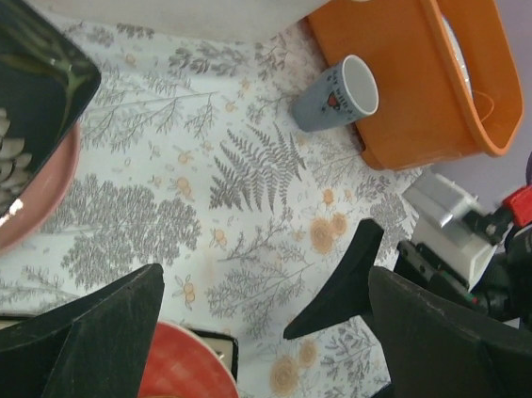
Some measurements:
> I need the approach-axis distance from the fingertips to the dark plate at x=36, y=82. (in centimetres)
Around 15.3 cm forward.
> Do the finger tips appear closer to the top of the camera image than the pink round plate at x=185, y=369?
Yes.
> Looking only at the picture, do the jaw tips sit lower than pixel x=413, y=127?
Yes.
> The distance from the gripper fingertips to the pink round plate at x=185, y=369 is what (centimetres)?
17.3 cm from the fingertips.
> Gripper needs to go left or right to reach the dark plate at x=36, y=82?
Left, I think.
